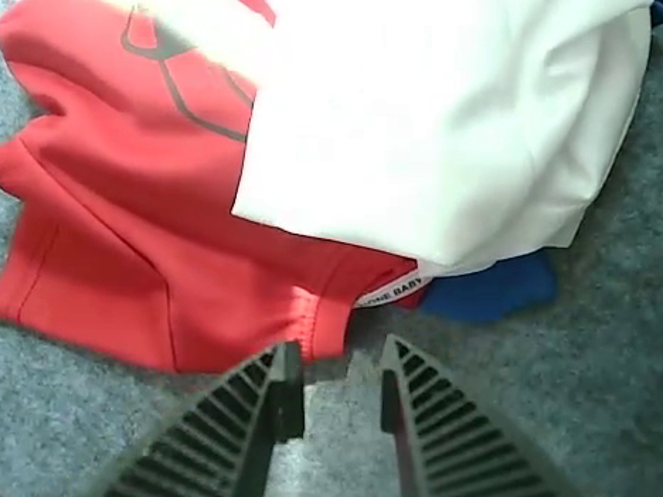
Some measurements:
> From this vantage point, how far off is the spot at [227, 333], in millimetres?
248 mm.
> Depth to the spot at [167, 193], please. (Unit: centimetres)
23.5 cm.
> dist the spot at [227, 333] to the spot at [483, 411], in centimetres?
15.8 cm.
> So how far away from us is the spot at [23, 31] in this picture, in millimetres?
262 mm.
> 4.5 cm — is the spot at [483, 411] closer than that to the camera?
Nope.
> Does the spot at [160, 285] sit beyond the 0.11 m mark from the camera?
Yep.
